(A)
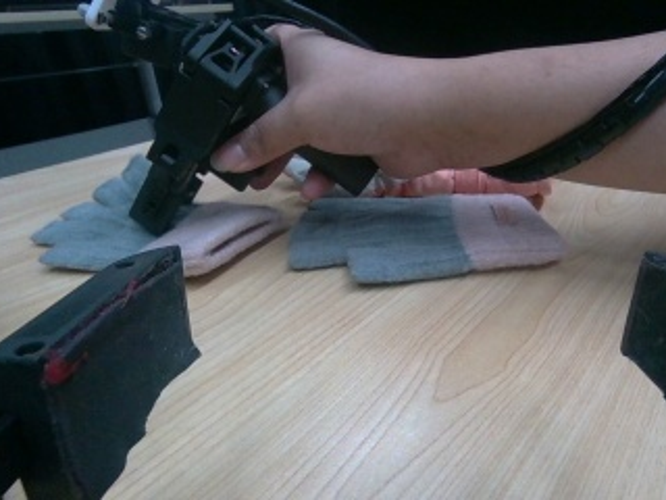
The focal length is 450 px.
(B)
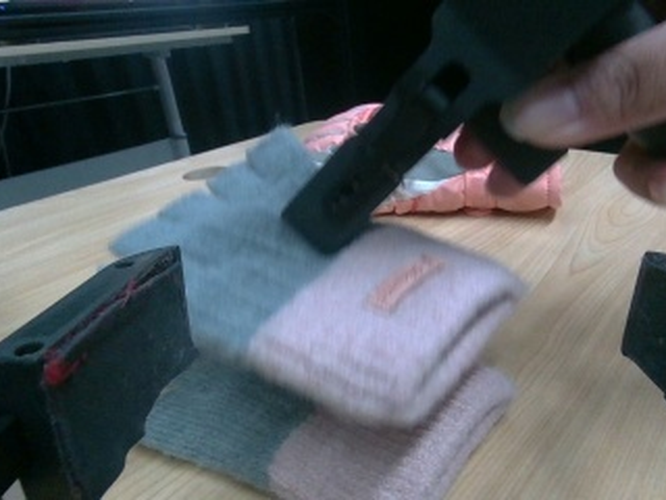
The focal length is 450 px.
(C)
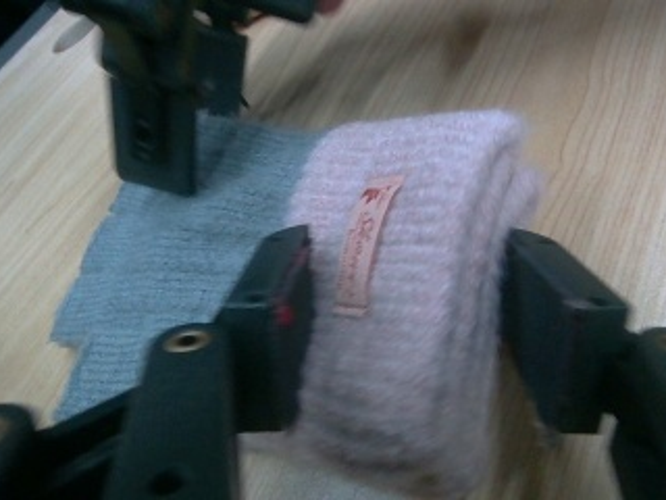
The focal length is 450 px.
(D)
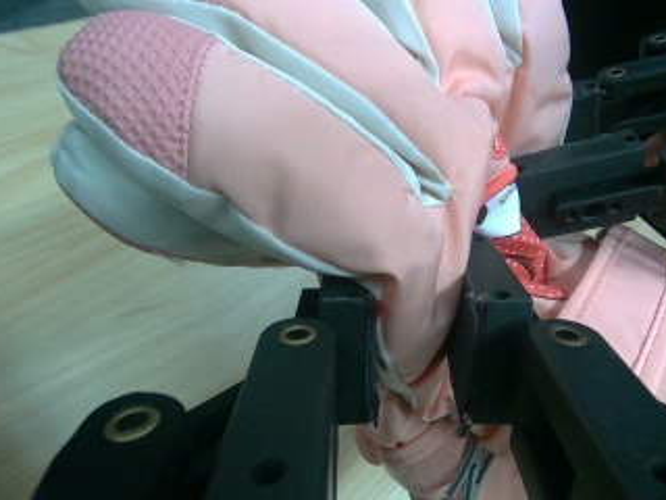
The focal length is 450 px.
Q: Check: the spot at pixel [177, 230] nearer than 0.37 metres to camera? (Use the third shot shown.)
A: yep
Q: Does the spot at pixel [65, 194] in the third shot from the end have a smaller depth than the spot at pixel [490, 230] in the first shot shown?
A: nope
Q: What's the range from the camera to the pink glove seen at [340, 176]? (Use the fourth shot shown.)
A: ~0.072 metres
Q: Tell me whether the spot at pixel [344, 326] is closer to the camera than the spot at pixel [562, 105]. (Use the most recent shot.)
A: yep
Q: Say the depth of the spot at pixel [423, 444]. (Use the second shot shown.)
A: ~0.150 metres
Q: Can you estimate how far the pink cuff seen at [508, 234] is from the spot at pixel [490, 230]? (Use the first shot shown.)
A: ~0.011 metres
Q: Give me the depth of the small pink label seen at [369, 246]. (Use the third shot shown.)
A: ~0.091 metres
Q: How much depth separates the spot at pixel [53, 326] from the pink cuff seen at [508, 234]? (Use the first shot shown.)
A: ~0.191 metres
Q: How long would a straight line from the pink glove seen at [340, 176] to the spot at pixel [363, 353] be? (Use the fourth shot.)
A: ~0.031 metres
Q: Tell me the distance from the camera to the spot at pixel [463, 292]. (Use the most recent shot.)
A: ~0.083 metres
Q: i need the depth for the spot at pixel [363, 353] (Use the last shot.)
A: ~0.079 metres
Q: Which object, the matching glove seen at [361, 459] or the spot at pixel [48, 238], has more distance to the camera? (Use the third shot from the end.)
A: the spot at pixel [48, 238]
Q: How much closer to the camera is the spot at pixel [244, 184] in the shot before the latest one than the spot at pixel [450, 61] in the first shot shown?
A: 0.057 metres
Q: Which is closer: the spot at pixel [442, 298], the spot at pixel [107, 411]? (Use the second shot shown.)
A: the spot at pixel [107, 411]
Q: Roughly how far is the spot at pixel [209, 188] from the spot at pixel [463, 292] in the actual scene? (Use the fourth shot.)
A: ~0.048 metres
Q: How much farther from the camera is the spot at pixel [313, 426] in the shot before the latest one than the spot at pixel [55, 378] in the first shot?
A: 0.026 metres
